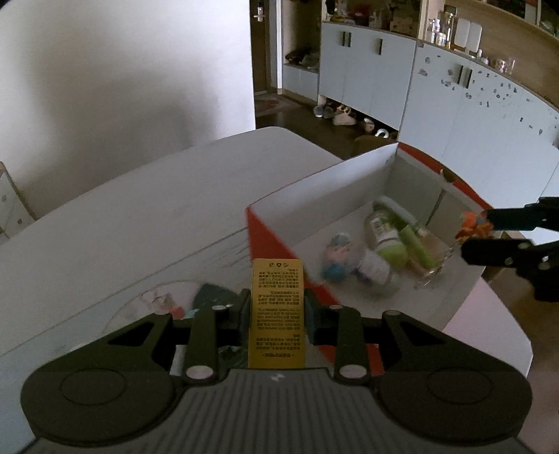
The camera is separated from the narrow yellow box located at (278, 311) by 0.128 meters.
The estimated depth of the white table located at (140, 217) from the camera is 0.394 meters.
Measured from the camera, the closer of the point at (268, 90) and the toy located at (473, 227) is the toy located at (473, 227).
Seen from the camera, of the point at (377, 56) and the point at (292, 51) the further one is the point at (292, 51).
